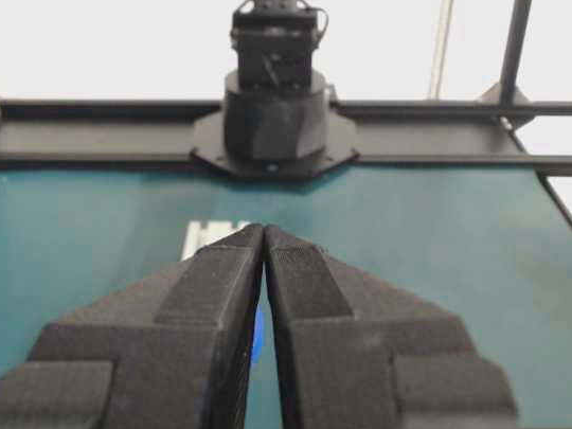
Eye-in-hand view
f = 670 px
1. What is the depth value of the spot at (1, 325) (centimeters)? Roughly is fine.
About 57 centimeters
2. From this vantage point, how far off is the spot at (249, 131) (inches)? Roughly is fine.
About 31 inches
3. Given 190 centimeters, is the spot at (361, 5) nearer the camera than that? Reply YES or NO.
YES
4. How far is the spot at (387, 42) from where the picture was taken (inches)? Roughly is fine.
About 46 inches
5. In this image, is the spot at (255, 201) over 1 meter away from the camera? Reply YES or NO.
NO
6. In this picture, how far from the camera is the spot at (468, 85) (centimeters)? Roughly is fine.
About 123 centimeters
